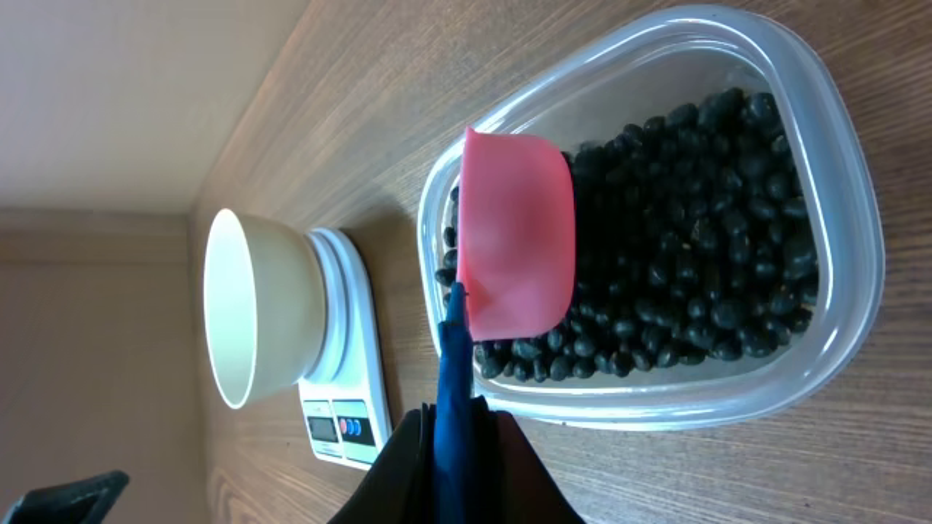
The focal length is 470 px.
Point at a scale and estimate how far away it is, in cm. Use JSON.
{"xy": [341, 390], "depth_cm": 41.1}
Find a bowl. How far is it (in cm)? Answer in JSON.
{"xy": [696, 50], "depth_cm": 13.3}
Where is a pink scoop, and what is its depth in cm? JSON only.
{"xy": [516, 262], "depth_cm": 13.7}
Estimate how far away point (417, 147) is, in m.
0.353
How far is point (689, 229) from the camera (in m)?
0.168
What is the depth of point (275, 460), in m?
0.639
